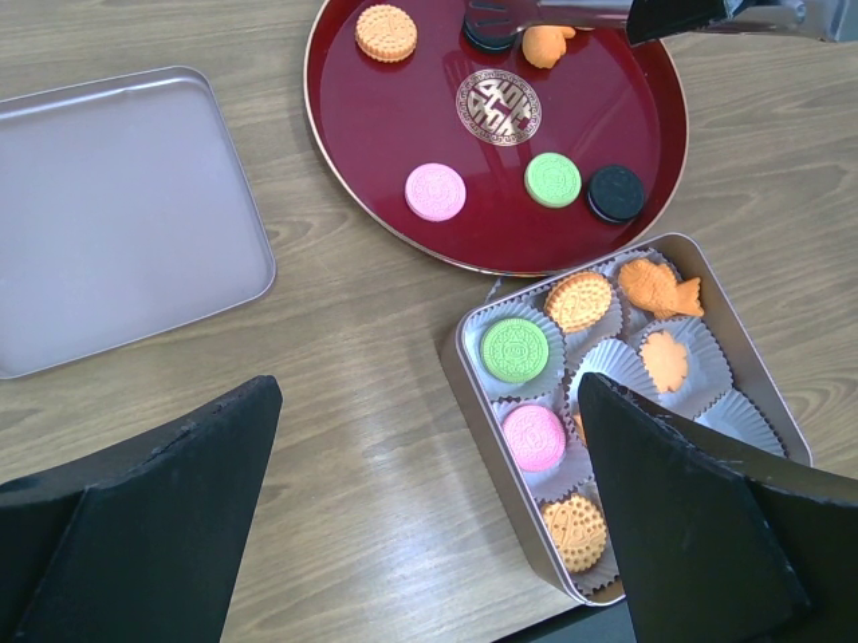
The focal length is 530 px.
Does the TCP fall short of the pink cookie at (534, 434) after 20 centimetres along its heading?
a) No b) Yes
a) No
left or right to line up w/ the green cookie at (514, 347)?
a) left b) right
b) right
Is the orange cookie at (385, 36) located on the left relative to the gripper in this image?
a) No b) Yes
b) Yes
